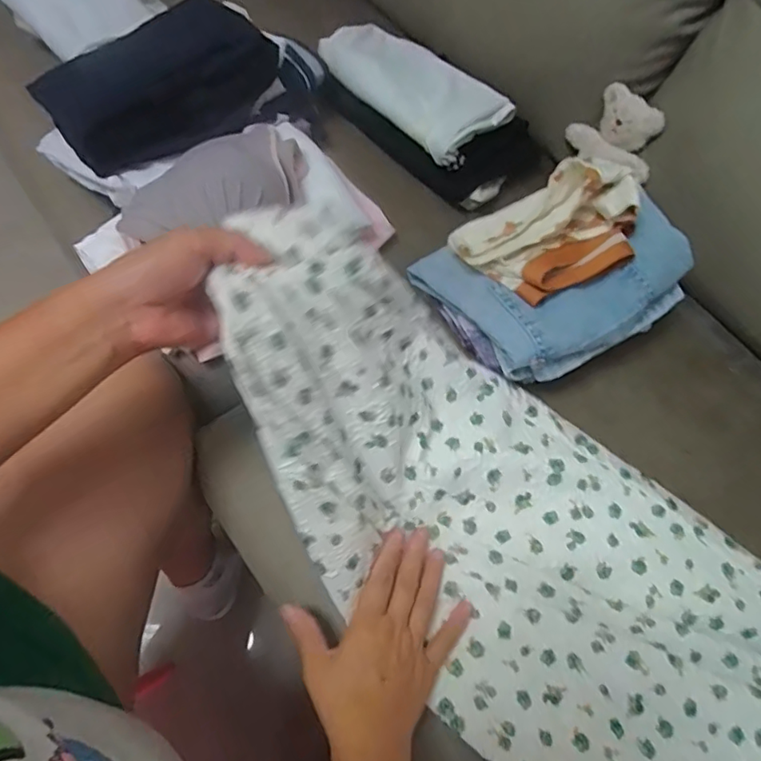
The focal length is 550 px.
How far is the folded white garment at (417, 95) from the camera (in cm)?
69.1
